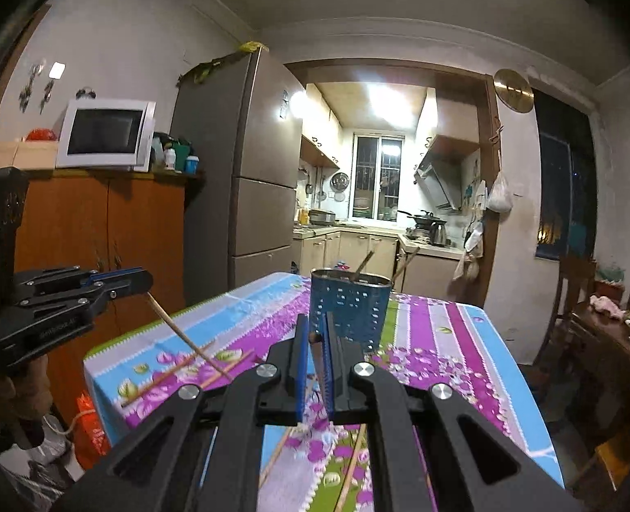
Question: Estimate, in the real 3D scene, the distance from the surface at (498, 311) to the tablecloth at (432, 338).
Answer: 50.8 inches or so.

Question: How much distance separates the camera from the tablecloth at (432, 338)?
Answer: 20.2 inches from the camera.

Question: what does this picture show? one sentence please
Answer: a gripper reaches over a table with a colourful floral cloth, where a basket and some scattered sticks lie, with a kitchen in the background.

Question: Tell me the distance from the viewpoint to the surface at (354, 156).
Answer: Roughly 143.9 inches.

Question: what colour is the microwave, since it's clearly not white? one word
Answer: white

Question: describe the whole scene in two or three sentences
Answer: it's a home interior seen through a wide-angle lens, with a table in front covered in a striped, flowery cloth and a blue basket and loose sticks on top. a tall grey fridge and a microwave on a wooden cabinet are to the left, and a lit kitchen with pale cabinets is seen through a wood-framed opening. black gripper jaws are at the bottom, and another gripper comes in from the left.

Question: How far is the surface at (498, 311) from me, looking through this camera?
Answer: About 52.7 inches.

